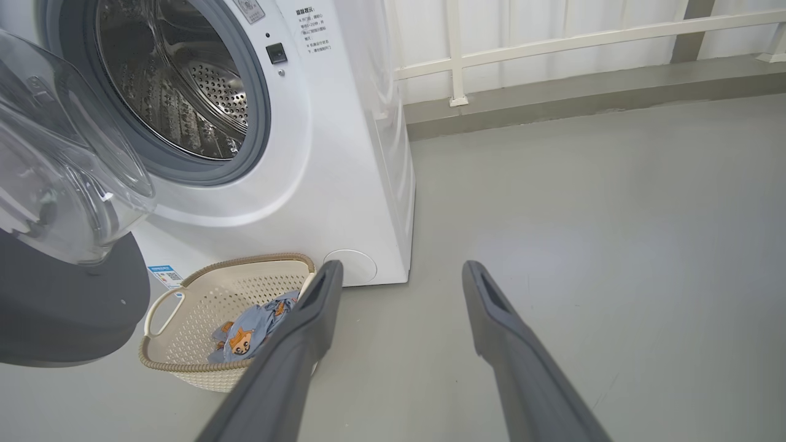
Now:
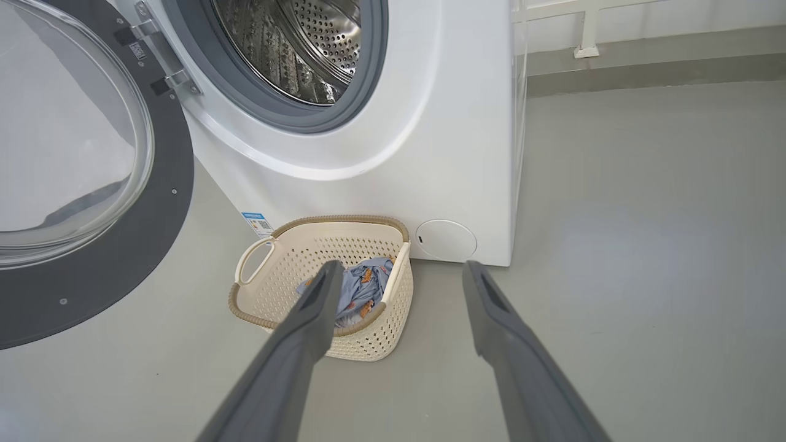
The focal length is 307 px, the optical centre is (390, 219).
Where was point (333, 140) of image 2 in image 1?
[236, 189]
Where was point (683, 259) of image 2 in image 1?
[534, 256]
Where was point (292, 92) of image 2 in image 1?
[194, 148]
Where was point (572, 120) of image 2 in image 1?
[453, 155]
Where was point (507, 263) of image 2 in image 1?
[404, 280]
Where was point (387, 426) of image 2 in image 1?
out of view
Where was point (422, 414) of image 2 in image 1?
[339, 425]
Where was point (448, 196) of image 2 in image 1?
[344, 228]
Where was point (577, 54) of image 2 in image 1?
[451, 103]
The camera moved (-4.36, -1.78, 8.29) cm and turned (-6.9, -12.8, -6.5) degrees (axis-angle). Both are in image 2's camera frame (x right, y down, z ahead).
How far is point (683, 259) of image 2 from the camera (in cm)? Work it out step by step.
Match in image 1: (534, 256)
Lens distortion: too large to triangulate
Depth ~ 46.2 cm
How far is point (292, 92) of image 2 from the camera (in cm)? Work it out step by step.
Match in image 1: (194, 148)
Lens distortion: small
With the camera's turn undone = (194, 148) rotated by (6.9, 12.8, 6.5) degrees = (285, 101)
Disparity in y = 101 - 92 = 9 px, too small to triangulate
Depth ~ 53.3 cm
